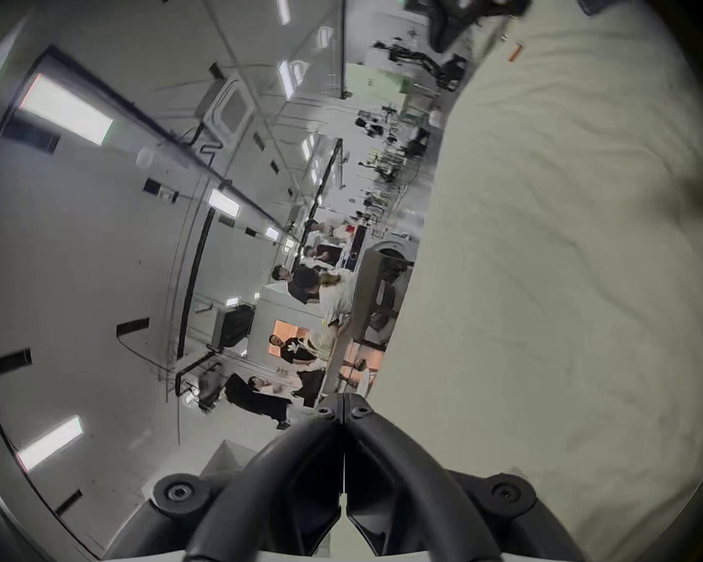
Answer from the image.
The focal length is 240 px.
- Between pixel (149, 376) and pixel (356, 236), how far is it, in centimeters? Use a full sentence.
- Pixel (149, 376) lies at a distance from pixel (356, 236) of about 711.7 centimeters.
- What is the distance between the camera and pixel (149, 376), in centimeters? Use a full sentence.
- Measured from the camera, pixel (149, 376) is 472.1 centimeters away.
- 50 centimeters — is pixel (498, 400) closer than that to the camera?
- Yes.
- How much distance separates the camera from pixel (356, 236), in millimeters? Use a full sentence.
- The distance from the camera to pixel (356, 236) is 2058 millimeters.
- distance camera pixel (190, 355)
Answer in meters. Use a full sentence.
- The z-distance from the camera to pixel (190, 355) is 4.055 meters.
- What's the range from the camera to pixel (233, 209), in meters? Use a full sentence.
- Pixel (233, 209) appears at a camera distance of 4.457 meters.
